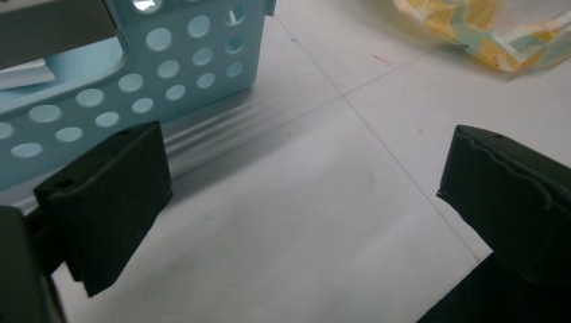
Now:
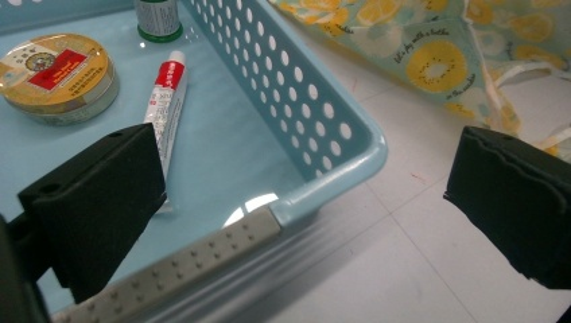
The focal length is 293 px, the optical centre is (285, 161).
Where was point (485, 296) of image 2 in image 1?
hidden
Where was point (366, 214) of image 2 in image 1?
[313, 95]
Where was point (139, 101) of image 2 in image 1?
out of view
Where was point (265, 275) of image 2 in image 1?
[177, 156]
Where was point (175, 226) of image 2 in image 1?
hidden
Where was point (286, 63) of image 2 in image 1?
out of view
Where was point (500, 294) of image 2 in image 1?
hidden
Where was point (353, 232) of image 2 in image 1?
[294, 113]
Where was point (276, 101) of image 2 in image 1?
out of view
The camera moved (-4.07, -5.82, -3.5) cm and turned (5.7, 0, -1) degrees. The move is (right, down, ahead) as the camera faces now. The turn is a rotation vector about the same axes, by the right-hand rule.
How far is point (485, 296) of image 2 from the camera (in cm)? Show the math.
Same point in image 1: hidden, so can't triangulate
Estimated depth ≈ 18.8 cm
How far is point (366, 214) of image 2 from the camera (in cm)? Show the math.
Same point in image 1: (313, 95)
Lens distortion: small
With the camera's turn undone = (313, 95) rotated by (-5.7, 0, 1) degrees = (313, 126)
Parallax in y = 126 − 214 = -88 px
Pixels from centre = 126 − 161 = -35 px
Depth = (focal length × move down − pixels from centre × move ahead) / parallax = (293 × (-5.82) − (-35) × (-3.5)) / (-88) = (-1705.26 − 122.5) / (-88) = -1827.76 / (-88) = 20.8 cm
